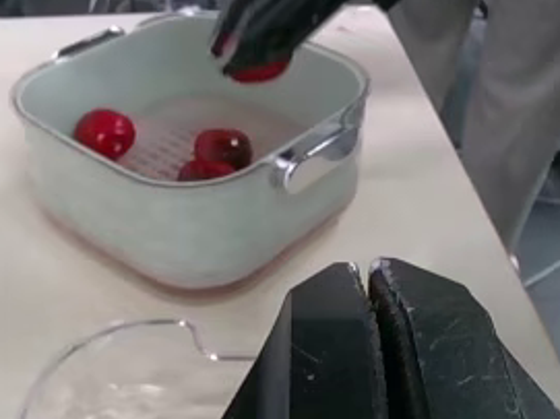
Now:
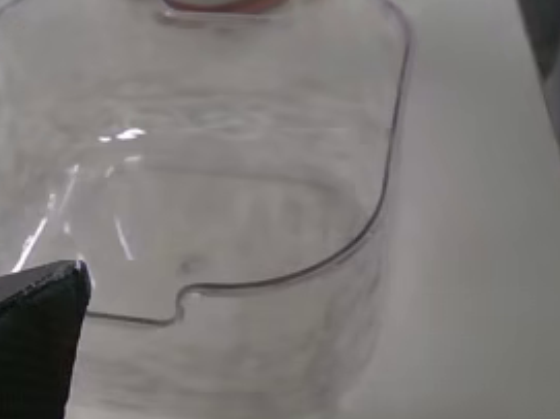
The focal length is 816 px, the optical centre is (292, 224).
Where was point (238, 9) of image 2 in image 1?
[237, 289]
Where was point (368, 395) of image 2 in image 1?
out of view
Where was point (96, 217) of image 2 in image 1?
out of view
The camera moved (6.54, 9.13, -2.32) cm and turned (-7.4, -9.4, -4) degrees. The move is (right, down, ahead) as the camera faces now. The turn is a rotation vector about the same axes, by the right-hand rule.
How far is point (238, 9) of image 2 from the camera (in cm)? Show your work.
Match in image 1: (237, 289)
Lens distortion: small
With the camera's turn undone = (237, 289) rotated by (7.4, 9.4, 4) degrees = (371, 184)
Shift in y = 184 - 9 = 175 px
Pixels from centre = 184 - 224 = -40 px
Depth = (focal length × move down - pixels from centre × move ahead) / shift = (816 × 9.13 - (-40) × (-2.32)) / 175 = (7450.08 - 92.8) / 175 = 7357.28 / 175 = 42.0 cm
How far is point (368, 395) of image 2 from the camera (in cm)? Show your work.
Match in image 1: out of view, so can't triangulate
Depth by eye ≈ 25.3 cm
